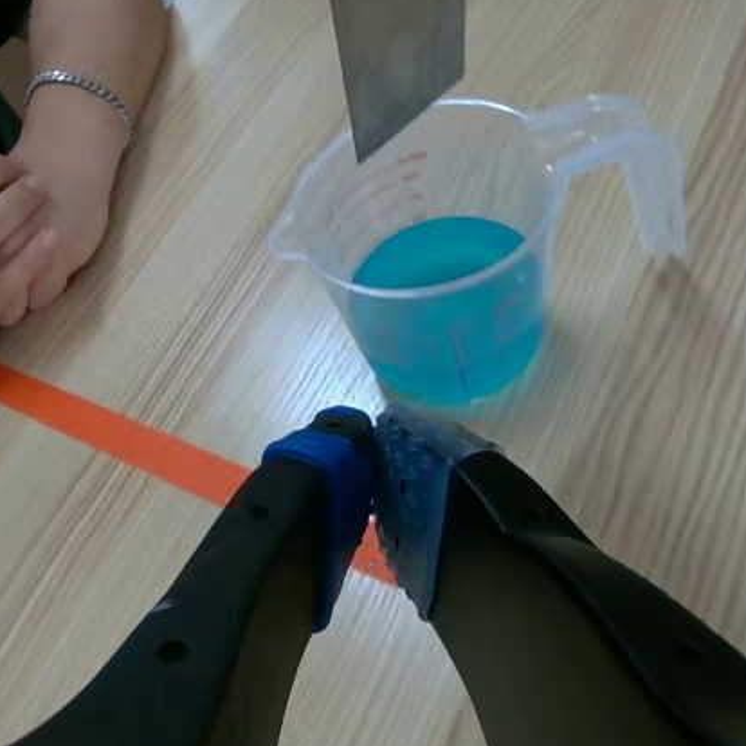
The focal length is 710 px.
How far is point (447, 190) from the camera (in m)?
0.284
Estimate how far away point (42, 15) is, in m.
0.456
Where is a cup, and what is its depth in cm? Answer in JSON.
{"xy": [456, 197], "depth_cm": 28.6}
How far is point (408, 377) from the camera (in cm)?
27.3
